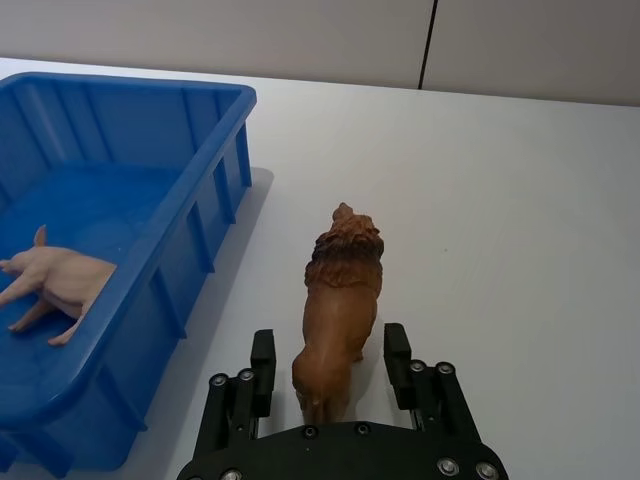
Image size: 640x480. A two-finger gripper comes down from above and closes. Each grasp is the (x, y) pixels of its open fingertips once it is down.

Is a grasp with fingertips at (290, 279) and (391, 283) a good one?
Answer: Yes

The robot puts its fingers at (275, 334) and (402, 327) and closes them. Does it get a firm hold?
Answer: Yes

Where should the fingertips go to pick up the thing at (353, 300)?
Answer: [[275, 306], [401, 321]]

